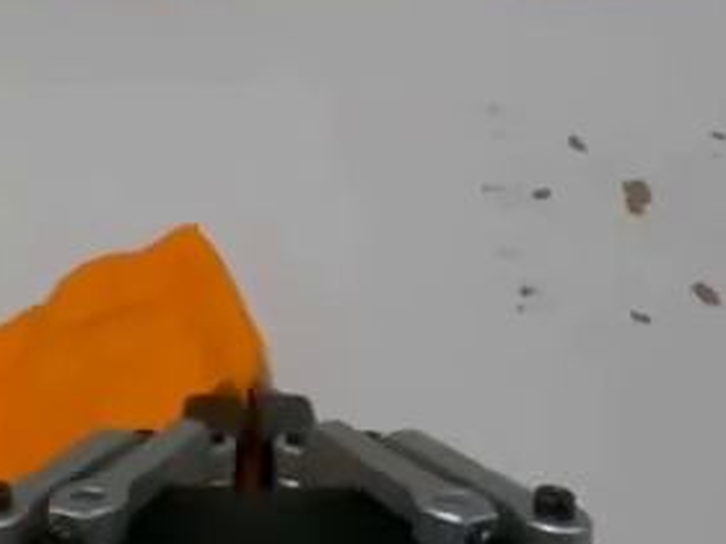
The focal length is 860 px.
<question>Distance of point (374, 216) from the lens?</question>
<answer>28.7cm.</answer>
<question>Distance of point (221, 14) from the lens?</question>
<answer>38.2cm.</answer>
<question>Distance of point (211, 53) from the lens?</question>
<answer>35.8cm.</answer>
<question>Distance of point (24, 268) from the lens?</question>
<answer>26.5cm.</answer>
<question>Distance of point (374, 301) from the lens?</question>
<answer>26.0cm.</answer>
